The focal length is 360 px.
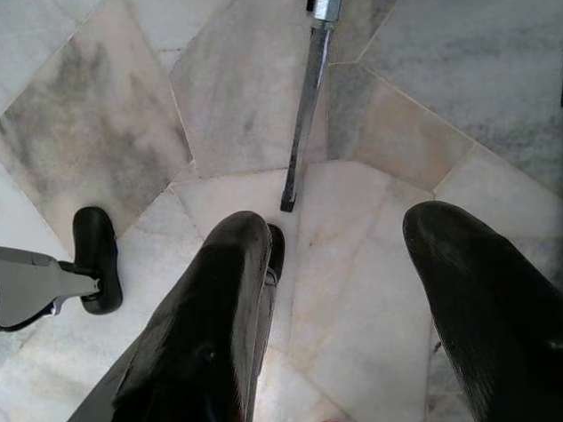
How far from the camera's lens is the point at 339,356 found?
0.659 meters

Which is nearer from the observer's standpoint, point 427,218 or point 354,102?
point 427,218

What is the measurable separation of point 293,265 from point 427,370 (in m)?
0.312

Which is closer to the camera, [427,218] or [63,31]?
[427,218]

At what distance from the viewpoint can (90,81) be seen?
0.635 metres

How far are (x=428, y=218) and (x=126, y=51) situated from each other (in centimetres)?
68.2

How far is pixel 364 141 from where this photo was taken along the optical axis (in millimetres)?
631

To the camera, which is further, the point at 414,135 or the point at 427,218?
the point at 414,135

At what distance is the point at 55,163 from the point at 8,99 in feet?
0.458

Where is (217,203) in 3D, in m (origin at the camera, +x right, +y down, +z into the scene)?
(-0.114, -0.014, 0.644)

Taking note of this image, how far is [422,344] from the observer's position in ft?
2.143

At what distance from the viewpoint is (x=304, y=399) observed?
2.189 ft

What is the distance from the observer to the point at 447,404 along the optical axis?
0.659 metres

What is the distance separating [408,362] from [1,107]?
34.28 inches

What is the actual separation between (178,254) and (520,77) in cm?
68.1

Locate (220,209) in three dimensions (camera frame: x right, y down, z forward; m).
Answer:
(-0.110, -0.003, 0.645)

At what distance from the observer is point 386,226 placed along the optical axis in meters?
0.641

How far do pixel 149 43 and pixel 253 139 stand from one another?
24.7 centimetres

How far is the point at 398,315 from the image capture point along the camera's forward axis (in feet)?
2.135

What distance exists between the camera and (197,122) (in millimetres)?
635

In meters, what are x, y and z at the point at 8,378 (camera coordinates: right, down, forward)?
(-0.514, 0.314, 0.680)
